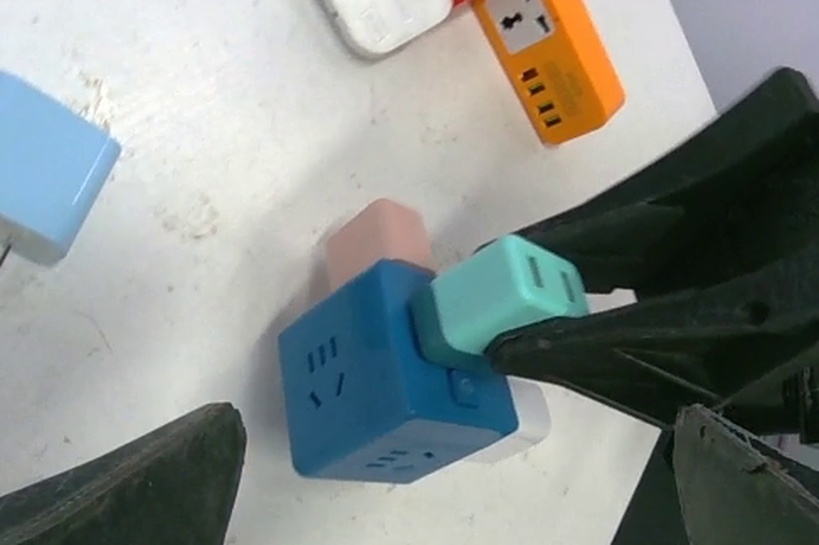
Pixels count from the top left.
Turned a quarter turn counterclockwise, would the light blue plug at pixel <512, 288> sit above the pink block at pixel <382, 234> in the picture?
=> Yes
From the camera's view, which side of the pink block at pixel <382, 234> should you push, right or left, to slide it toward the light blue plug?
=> Left
